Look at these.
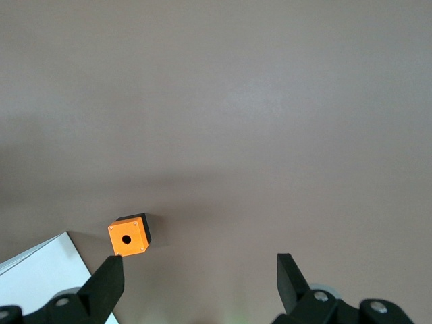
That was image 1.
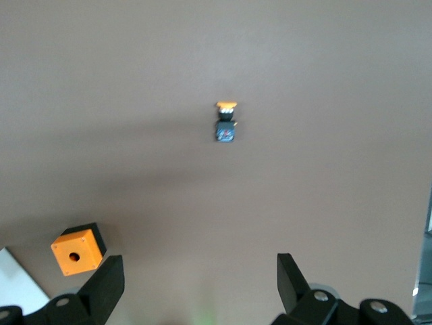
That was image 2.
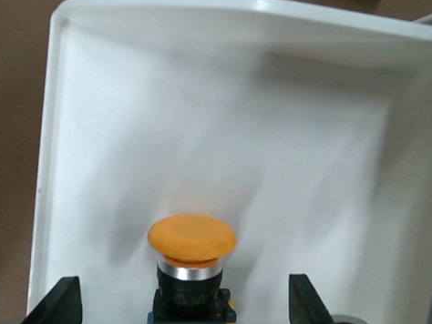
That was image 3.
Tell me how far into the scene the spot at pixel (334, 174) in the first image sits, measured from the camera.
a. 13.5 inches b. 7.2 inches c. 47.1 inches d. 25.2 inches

d. 25.2 inches

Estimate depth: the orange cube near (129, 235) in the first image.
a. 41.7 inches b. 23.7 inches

b. 23.7 inches

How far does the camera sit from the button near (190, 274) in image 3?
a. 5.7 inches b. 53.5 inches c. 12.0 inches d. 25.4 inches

a. 5.7 inches

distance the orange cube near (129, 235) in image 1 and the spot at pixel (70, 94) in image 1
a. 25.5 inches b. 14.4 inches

b. 14.4 inches

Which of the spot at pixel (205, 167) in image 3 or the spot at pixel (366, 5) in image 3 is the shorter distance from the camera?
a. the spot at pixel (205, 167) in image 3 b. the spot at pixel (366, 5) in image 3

a. the spot at pixel (205, 167) in image 3

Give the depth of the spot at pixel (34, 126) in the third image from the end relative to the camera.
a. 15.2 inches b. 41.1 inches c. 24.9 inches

c. 24.9 inches

